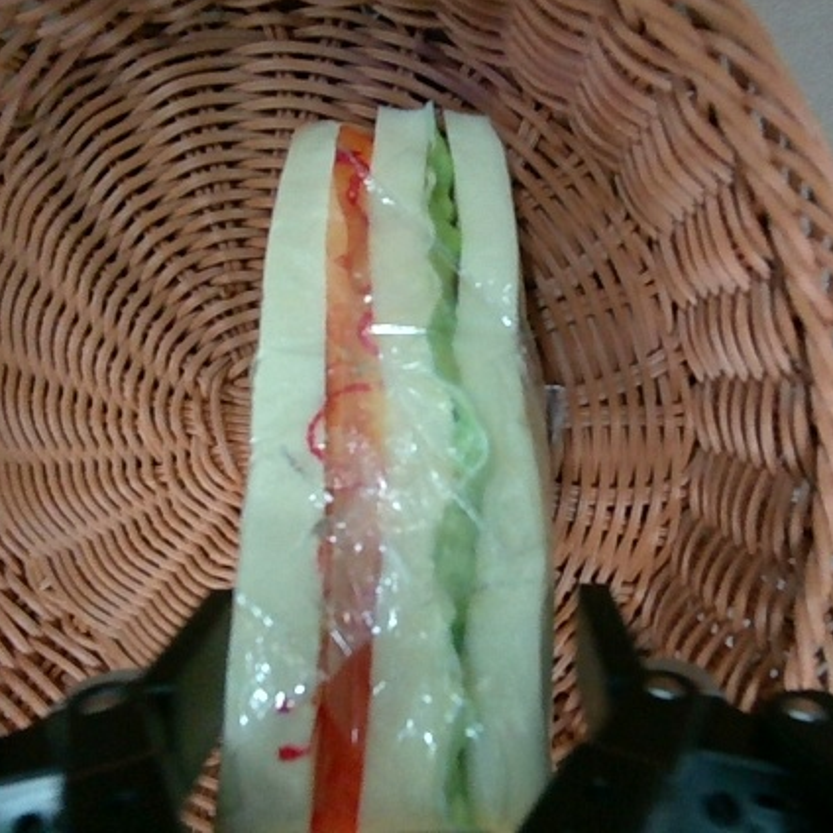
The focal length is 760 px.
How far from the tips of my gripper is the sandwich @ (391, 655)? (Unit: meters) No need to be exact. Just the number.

0.04

